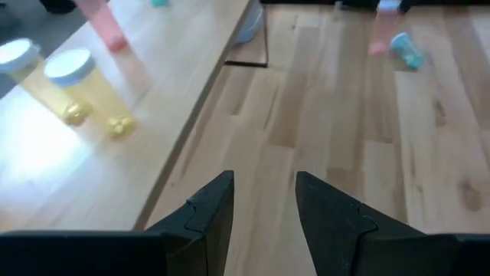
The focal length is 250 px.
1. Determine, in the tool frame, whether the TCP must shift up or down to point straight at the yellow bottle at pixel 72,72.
up
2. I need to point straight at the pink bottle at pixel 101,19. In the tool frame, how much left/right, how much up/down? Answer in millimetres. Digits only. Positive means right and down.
(-150, -83)
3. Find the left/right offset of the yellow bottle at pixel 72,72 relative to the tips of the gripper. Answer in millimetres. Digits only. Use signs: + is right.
-109
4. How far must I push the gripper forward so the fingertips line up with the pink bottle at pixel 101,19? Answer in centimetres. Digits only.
16.3
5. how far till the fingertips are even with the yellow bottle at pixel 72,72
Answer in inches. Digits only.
1.8
